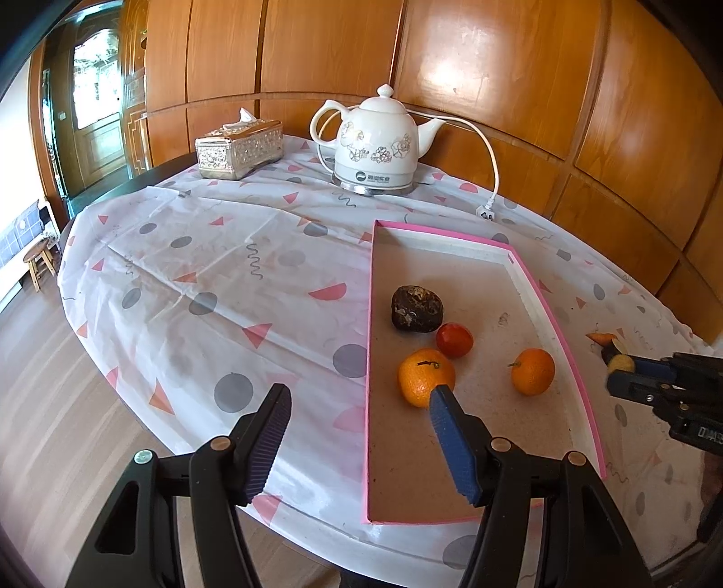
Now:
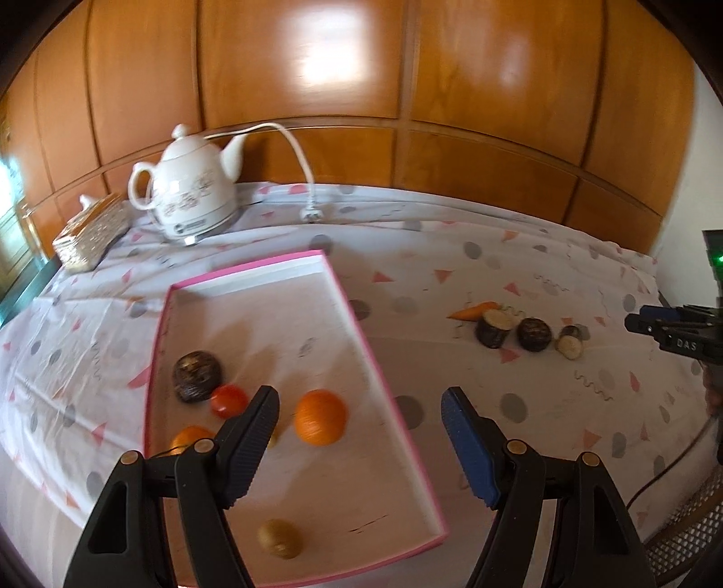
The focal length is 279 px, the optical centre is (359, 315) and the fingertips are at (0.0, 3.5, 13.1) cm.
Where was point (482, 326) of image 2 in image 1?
[606, 351]
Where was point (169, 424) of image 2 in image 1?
[376, 345]
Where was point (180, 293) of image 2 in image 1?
[381, 231]
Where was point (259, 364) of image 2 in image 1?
[468, 318]
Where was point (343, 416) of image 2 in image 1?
[553, 373]
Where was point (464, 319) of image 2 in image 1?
[595, 341]
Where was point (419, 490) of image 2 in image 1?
[587, 446]
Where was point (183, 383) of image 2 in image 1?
[411, 309]
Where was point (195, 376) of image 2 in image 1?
[425, 307]
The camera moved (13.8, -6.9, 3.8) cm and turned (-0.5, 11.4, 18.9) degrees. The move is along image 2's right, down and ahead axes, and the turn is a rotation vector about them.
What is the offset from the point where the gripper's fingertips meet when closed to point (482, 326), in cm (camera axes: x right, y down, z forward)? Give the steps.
Match in image 1: (606, 351)
Lens distortion: too large to triangulate
Estimated depth ≈ 26.6 cm
Right of the camera ≈ 12.6 cm
Down from the camera ≈ 1.1 cm
From the fingertips = (right, down, depth) - fingertips = (12.6, 1.1, 26.6) - (0.0, 3.5, 13.1) = (12.6, -2.4, 13.5) cm
Would closing now pinch that exact spot? no
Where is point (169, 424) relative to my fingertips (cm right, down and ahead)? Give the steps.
Match in image 1: (376, 345)
Lens distortion: too large to triangulate
Estimated depth ≈ 18.3 cm
Right of the camera ≈ -16.2 cm
Down from the camera ≈ 9.3 cm
From the fingertips = (right, down, depth) - fingertips = (-16.2, 9.3, 18.3) - (0.0, 3.5, 13.1) = (-16.2, 5.8, 5.2) cm
Would closing now pinch that exact spot? no
